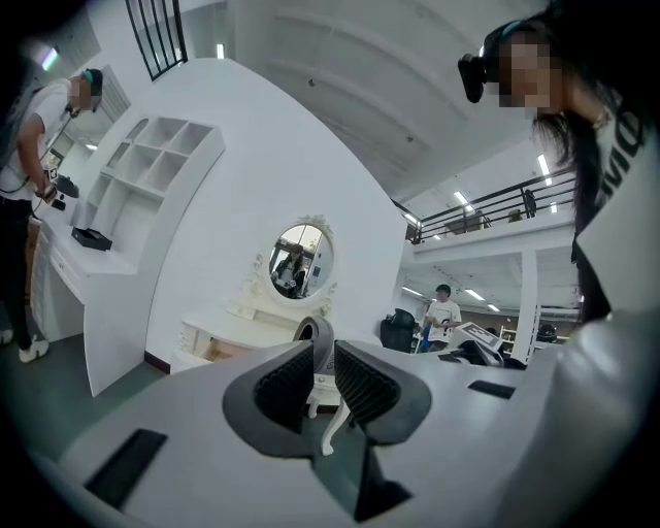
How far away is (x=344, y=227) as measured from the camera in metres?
1.222

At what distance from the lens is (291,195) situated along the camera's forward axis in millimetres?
1107

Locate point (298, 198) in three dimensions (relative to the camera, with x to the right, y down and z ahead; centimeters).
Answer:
(-22.1, -50.0, 112.1)

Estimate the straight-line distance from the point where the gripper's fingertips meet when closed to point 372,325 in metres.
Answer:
1.290

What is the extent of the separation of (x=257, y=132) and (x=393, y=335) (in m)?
2.148

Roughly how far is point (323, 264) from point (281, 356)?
3.506ft

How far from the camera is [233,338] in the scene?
55.6cm

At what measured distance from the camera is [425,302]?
19.287ft

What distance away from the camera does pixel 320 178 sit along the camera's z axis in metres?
1.195

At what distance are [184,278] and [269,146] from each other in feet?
4.017

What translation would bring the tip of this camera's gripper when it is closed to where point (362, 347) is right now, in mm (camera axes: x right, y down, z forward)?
(14, -1, -19)

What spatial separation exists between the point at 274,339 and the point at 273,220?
781 mm

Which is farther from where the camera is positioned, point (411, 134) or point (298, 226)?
point (411, 134)

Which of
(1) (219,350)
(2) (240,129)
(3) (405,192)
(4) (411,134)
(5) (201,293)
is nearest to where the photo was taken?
(1) (219,350)

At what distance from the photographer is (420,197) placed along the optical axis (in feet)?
15.690

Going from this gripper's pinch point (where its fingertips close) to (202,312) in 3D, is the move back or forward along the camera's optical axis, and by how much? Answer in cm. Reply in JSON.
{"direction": "forward", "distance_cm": 52.4}

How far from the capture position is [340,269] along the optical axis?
3.849 feet

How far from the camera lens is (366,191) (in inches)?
52.85

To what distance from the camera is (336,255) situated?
3.830ft

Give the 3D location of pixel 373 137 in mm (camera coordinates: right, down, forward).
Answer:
(1386, -3809, 3823)

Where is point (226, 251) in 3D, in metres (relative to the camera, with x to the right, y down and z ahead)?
(-0.683, -0.088, 0.942)

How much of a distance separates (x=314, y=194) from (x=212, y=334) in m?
1.118

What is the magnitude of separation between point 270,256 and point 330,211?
57.3cm

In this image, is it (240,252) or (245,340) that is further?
(240,252)

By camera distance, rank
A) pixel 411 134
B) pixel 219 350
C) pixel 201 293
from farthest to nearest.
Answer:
pixel 411 134 > pixel 201 293 > pixel 219 350

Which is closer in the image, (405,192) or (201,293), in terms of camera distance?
(201,293)

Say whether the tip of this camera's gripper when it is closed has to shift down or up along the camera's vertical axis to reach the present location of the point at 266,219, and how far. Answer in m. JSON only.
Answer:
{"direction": "up", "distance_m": 0.373}
